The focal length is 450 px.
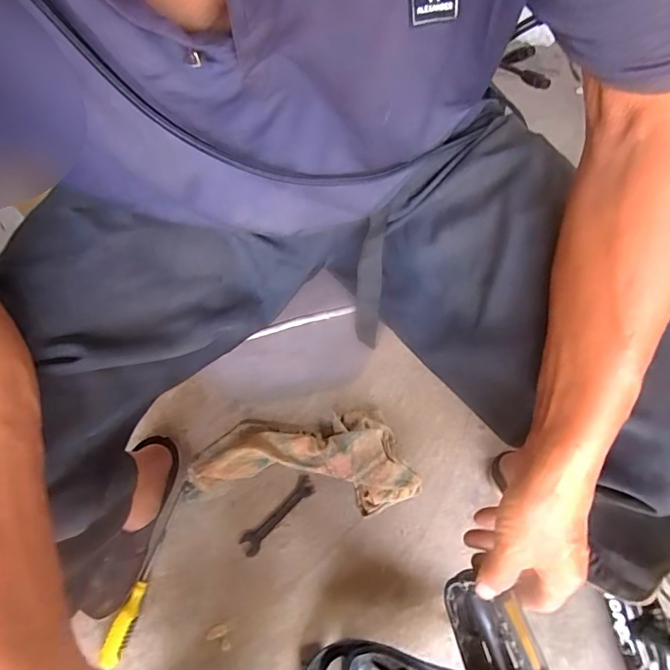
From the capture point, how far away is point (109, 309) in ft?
1.093

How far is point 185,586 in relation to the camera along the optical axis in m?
0.682

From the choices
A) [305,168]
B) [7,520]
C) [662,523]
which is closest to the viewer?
[7,520]

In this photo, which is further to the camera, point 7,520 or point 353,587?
point 353,587

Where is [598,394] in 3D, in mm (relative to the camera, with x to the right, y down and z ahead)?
(163, 37, 281)

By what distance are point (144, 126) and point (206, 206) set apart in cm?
6.4

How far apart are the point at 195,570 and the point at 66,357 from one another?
52.5cm

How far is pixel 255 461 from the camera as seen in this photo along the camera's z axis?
28.81 inches

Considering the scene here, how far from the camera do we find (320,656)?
0.641 meters

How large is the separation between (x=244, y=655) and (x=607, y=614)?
1.751 feet

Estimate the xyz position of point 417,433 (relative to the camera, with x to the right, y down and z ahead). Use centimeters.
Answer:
(14.1, 16.9, 77.9)

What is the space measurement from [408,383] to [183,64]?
658mm

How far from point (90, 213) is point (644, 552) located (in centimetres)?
59.3

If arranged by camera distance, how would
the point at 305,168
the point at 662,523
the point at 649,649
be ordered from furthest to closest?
the point at 649,649
the point at 662,523
the point at 305,168

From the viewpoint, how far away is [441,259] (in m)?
0.415

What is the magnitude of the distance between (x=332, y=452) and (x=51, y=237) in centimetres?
49.8

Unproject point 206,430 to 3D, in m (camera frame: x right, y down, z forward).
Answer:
(-0.216, 0.160, 0.762)

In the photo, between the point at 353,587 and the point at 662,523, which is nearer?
the point at 662,523

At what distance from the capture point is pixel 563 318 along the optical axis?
304mm

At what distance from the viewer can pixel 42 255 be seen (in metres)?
0.319

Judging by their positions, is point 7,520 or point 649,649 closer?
point 7,520

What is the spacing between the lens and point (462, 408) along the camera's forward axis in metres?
0.784

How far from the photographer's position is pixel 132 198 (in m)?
0.303
